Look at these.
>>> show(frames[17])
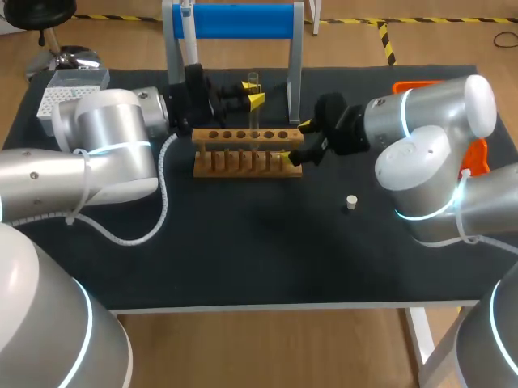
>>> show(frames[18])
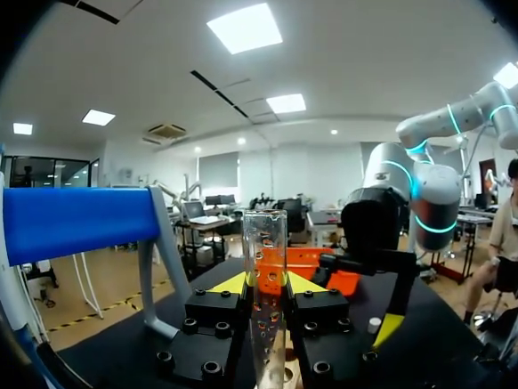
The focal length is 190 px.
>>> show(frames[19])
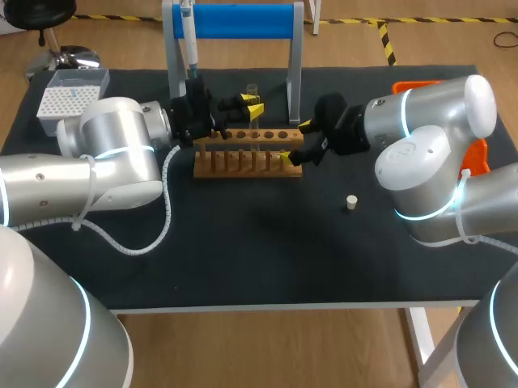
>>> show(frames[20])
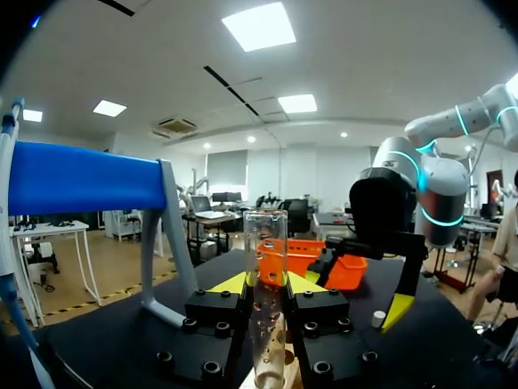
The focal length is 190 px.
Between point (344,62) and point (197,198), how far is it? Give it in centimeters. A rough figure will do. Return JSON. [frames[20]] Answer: {"value_cm": 251}
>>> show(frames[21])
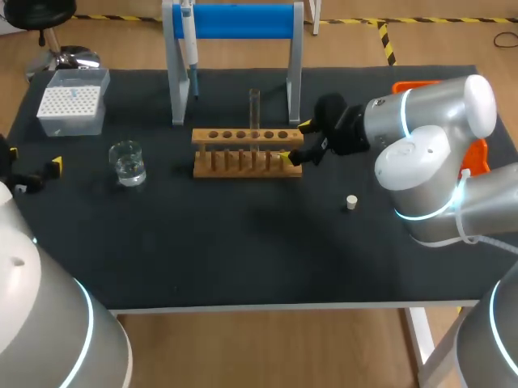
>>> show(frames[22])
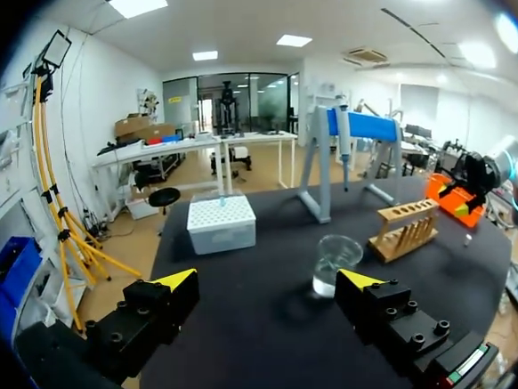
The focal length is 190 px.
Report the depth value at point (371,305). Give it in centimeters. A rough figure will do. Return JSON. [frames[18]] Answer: {"value_cm": 31}
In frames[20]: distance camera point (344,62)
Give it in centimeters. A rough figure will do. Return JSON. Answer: {"value_cm": 173}
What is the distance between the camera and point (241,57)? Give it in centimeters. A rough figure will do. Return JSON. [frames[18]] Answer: {"value_cm": 178}
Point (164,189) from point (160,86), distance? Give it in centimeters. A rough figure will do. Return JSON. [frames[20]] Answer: {"value_cm": 292}
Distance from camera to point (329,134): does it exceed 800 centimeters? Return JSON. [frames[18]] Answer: {"value": false}
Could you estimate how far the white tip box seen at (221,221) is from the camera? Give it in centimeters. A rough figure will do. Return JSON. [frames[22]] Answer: {"value_cm": 34}
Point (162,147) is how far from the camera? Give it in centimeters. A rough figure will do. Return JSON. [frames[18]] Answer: {"value_cm": 462}
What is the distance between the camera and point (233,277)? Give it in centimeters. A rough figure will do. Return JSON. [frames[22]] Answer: {"value_cm": 30}
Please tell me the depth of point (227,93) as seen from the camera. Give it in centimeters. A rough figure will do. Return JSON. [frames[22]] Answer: {"value_cm": 280}
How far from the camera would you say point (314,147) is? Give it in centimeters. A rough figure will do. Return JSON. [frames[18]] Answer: {"value_cm": 505}
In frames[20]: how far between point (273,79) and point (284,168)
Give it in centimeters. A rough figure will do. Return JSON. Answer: {"value_cm": 327}
